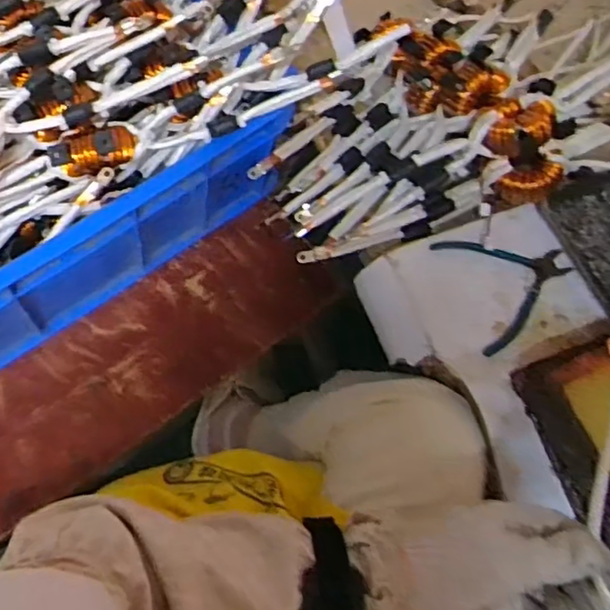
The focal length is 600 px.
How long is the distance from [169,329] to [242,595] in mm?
405

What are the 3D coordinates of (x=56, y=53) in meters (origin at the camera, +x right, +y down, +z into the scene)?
(-0.249, -0.253, 0.551)

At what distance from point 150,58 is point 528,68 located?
0.499 meters

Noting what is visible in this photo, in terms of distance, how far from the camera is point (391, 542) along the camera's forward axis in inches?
15.96

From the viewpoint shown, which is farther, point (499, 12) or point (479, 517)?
point (499, 12)

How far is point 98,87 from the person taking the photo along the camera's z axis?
1.921 feet

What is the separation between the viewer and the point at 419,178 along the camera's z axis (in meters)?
0.660

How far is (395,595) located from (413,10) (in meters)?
0.754

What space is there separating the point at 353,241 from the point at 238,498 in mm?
294

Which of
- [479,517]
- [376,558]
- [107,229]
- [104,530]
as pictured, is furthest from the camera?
[107,229]

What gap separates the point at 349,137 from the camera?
28.92 inches

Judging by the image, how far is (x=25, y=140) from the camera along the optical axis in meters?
0.578

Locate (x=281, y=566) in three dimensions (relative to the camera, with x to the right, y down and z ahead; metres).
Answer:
(-0.016, 0.152, 0.387)

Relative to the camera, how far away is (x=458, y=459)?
0.539 m

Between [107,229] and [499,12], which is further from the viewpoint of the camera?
[499,12]

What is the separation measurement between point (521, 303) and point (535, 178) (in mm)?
136

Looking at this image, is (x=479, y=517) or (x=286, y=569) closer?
(x=286, y=569)

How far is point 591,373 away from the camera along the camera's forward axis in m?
0.583

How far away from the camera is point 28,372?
0.682m

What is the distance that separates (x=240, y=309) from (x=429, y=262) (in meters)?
0.238

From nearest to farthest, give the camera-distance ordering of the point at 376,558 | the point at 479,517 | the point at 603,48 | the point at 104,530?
the point at 104,530, the point at 376,558, the point at 479,517, the point at 603,48

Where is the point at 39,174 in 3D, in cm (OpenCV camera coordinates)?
(-27.6, -13.5, 58.6)

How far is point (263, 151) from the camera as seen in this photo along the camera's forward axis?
2.268 feet
